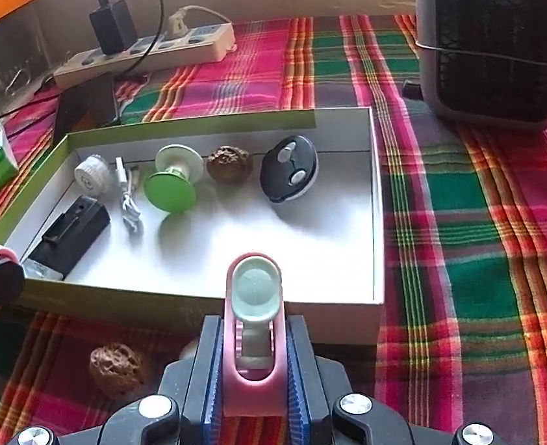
Who's closer to the camera, the spot at pixel (x=436, y=435) or the pink holder at (x=252, y=311)?
the spot at pixel (x=436, y=435)

Who's closer to the camera, the spot at pixel (x=447, y=380) or the spot at pixel (x=435, y=114)?
the spot at pixel (x=447, y=380)

Who's closer to the camera, the spot at pixel (x=406, y=50) or the spot at pixel (x=35, y=34)?
the spot at pixel (x=406, y=50)

